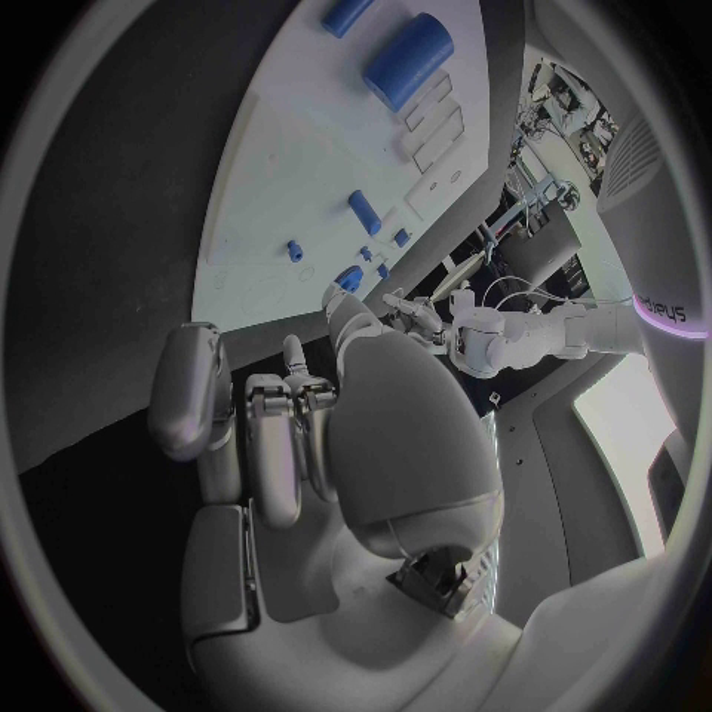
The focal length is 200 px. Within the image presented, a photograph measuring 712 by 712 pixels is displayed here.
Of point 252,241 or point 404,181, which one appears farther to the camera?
point 404,181

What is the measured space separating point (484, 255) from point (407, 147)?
1685mm

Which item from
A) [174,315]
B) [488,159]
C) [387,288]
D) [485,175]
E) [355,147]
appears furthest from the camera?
[387,288]

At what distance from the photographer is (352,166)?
0.470 ft

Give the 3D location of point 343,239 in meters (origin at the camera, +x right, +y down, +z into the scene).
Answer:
(-0.009, -0.117, 0.235)

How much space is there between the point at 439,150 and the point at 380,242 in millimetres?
151

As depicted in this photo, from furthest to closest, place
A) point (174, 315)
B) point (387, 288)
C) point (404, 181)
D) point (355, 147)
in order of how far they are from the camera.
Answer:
1. point (387, 288)
2. point (404, 181)
3. point (174, 315)
4. point (355, 147)

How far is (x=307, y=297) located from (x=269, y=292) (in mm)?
83

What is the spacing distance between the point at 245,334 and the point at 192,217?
19.0 centimetres

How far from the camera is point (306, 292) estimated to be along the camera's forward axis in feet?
0.964

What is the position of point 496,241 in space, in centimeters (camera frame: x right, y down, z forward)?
(101.0, -63.8, 108.0)

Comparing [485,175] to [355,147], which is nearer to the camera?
[355,147]

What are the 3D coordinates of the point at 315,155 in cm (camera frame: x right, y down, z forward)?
(-2.6, -11.6, 11.5)

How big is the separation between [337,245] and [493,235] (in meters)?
1.413

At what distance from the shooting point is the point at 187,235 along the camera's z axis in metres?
0.112

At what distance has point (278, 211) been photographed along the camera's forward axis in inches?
5.30

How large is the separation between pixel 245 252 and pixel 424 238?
397 mm

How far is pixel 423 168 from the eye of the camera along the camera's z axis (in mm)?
171

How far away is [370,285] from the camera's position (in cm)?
44.5

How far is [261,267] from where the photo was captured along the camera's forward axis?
0.191 meters

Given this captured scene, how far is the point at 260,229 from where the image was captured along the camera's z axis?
0.137m

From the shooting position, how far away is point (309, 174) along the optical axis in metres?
0.125

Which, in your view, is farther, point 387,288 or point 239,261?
point 387,288
